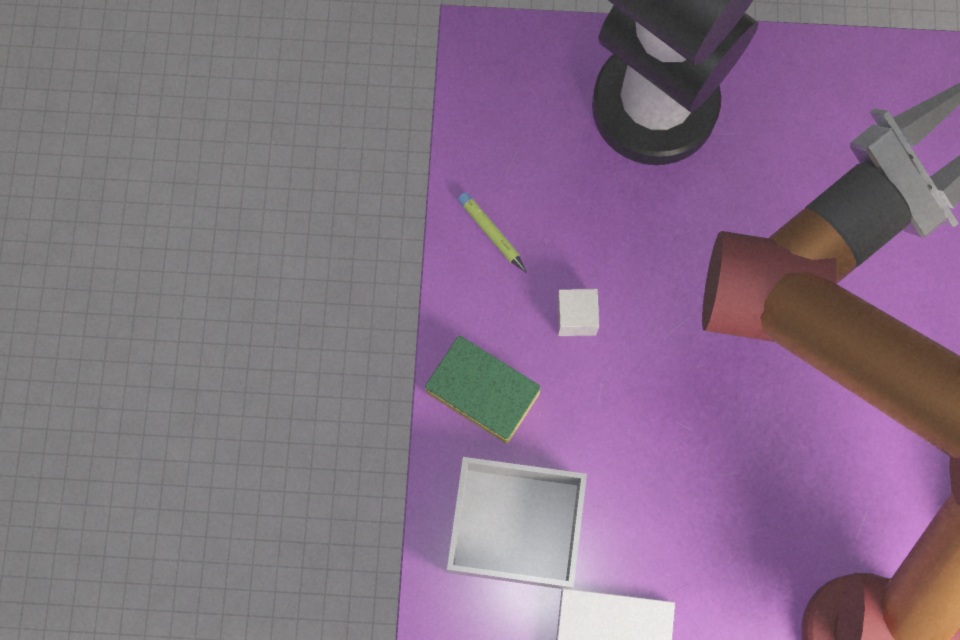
[request] Give me the depth of the marker at x=491, y=230. Use a full sentence.
[reply] The range from the camera to the marker at x=491, y=230 is 4.7 feet.
[request] Is distance camera to the sponge at x=482, y=389 smaller than 7 feet? True or false?
[reply] true
[request] I need to know if the cube at x=577, y=312 is closer than 6.3 feet to the camera. True or false?
[reply] true
[request] Looking at this photo, what's the depth of the bin at x=517, y=523? Use a full sentence.
[reply] The estimated depth of the bin at x=517, y=523 from the camera is 4.5 feet.
[request] Can you estimate how far the marker at x=491, y=230 is from the cube at x=577, y=312? Use a full sentence.
[reply] The real-world distance between the cube at x=577, y=312 and the marker at x=491, y=230 is approximately 0.4 feet.
